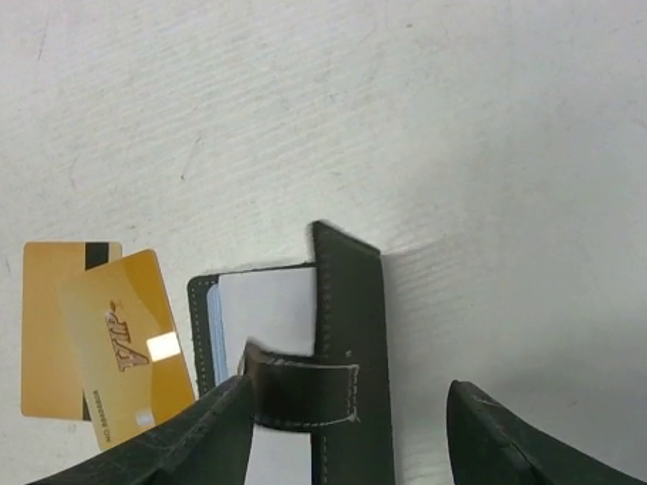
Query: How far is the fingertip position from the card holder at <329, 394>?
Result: 0.8 inches
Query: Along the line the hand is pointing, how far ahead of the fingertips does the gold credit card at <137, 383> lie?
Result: 2.5 inches
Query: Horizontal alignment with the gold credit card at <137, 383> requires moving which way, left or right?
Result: left
